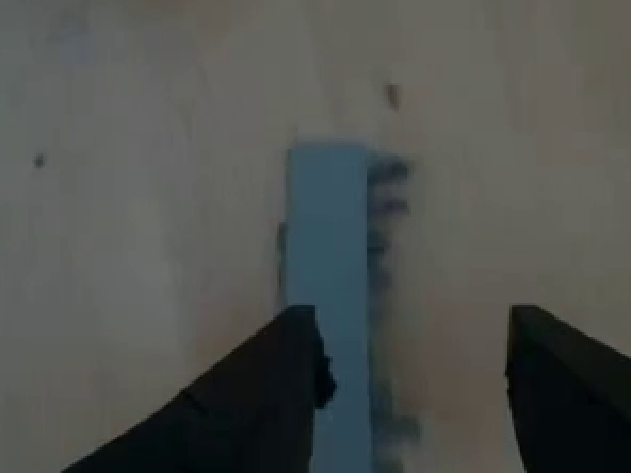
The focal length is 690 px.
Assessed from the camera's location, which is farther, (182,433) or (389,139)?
(389,139)

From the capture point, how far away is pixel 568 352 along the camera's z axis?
8.6 cm

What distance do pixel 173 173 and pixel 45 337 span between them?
4.5 centimetres

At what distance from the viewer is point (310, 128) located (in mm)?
160

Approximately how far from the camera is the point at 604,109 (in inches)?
6.37

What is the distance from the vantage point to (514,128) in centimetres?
16.1

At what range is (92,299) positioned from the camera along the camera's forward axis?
0.504ft

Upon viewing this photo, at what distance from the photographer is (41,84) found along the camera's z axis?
16.0 cm

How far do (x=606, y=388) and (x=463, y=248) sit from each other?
0.271 ft

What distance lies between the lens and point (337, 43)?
0.162 meters

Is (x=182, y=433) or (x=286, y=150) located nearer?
(x=182, y=433)

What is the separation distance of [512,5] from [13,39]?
11.8cm

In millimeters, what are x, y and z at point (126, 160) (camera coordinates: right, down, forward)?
(-42, -17, 158)

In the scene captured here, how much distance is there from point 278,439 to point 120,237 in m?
0.088

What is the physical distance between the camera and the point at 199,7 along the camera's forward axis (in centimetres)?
16.3

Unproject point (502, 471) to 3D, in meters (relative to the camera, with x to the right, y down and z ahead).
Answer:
(0.041, 0.051, 0.151)

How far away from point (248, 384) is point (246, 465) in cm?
1.3

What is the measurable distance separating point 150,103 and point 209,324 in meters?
0.052

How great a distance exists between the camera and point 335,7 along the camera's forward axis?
16.4 cm

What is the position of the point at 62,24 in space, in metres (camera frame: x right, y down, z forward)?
(-0.058, -0.049, 0.162)
